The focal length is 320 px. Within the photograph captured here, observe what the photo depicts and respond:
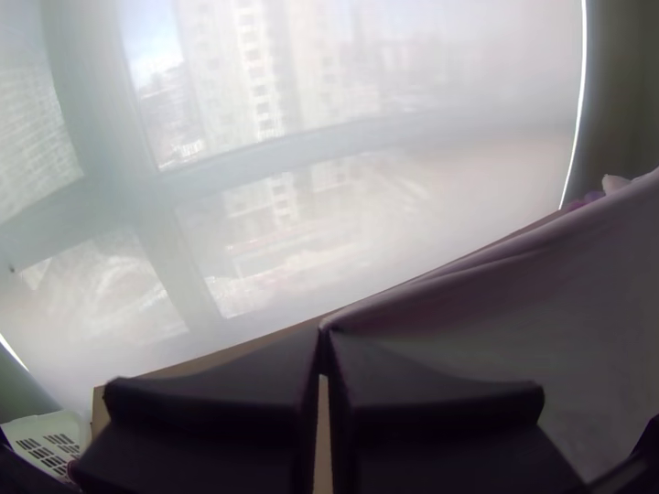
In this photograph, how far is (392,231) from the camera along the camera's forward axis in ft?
2.505

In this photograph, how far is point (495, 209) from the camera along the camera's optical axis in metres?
0.867

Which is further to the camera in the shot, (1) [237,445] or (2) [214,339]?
(2) [214,339]

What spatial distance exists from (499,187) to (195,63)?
836 mm

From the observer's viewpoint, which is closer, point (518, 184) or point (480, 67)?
point (480, 67)

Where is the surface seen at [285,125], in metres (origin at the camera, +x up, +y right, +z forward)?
(0.227, -0.082, 0.556)

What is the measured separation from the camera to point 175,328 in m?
0.685

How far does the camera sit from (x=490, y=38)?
0.564 m

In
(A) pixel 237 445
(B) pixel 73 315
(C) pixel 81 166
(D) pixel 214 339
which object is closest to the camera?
(A) pixel 237 445

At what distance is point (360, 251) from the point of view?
759 millimetres

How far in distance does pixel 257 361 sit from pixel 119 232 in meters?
0.614

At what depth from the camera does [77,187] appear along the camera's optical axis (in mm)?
442

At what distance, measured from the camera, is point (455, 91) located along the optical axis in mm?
624

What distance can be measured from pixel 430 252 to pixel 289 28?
25.97 inches

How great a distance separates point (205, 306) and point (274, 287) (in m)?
0.170

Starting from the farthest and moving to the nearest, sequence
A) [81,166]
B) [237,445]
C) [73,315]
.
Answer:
[73,315] > [81,166] > [237,445]

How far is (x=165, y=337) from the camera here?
0.685m

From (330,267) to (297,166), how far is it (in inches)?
10.30

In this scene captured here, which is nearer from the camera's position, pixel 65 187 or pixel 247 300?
pixel 65 187

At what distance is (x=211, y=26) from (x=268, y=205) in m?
0.365

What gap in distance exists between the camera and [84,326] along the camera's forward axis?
578mm

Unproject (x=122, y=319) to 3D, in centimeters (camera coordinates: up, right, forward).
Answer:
(-16.9, -48.6, 61.3)

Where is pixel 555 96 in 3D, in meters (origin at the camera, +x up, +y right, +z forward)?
(0.472, 0.706, 0.715)
